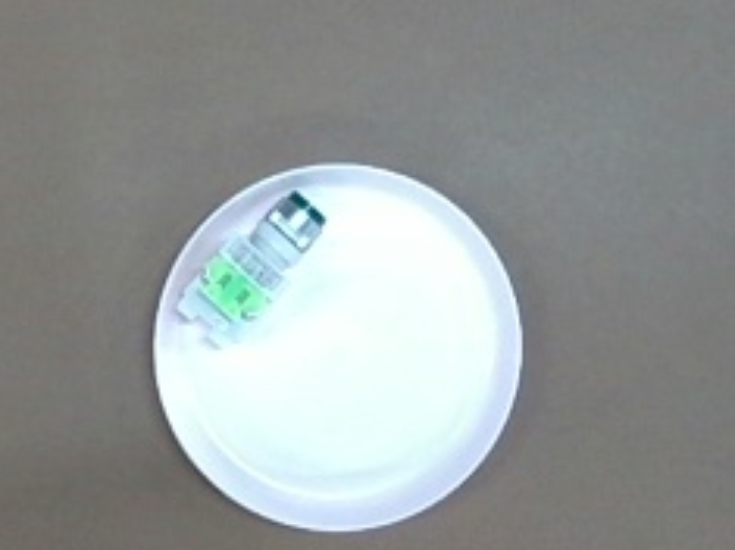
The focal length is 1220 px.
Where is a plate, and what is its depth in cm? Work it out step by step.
Position in the image: (354, 407)
Edge pixels: (154, 346), (520, 346)
Span in the image = 520 - 154 = 366 px
Physical span ~ 18.4 cm
Distance = focal length * physical span / span in the image = 1220 * 18.4 / 366 = 61.3 cm
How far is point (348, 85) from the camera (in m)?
0.608
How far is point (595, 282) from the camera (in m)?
0.615
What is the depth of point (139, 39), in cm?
60.8
